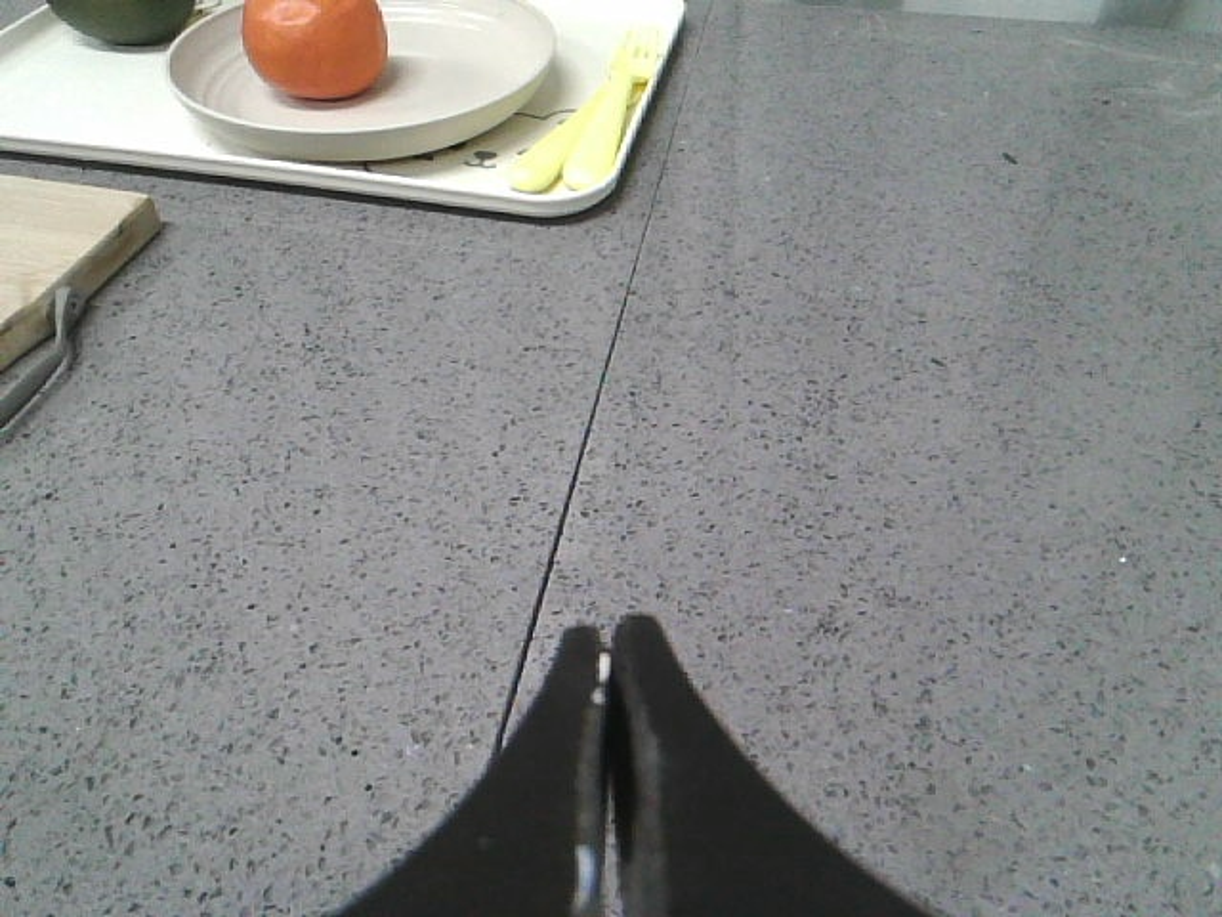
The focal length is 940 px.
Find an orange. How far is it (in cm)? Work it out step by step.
Location: (319, 48)
Endpoints: (245, 49), (386, 49)
Size in the image = 386 - 245 = 141 px
Actual size ≈ 6.9 cm
Distance from the camera = focal length × actual size / size in the image = 940 × 6.9 / 141 = 46.0 cm
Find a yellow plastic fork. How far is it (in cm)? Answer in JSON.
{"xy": [634, 65], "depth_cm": 52.2}
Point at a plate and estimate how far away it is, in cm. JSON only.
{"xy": [468, 62], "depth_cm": 54.9}
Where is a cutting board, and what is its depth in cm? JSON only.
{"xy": [65, 234], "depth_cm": 39.2}
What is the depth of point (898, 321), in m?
0.379
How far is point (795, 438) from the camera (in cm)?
33.1
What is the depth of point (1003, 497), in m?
0.312
